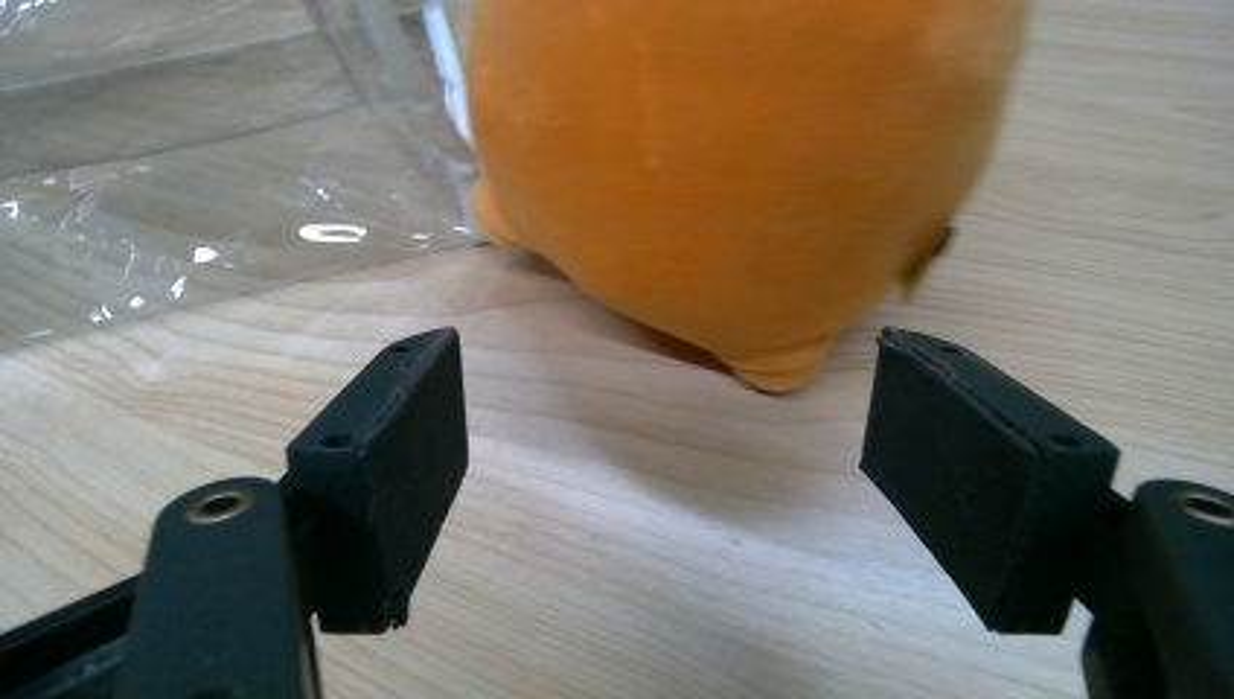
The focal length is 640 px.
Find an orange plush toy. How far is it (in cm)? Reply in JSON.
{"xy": [734, 147], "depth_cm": 11.4}
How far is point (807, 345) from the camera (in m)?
0.154
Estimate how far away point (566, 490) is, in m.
0.160
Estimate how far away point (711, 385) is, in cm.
17.6
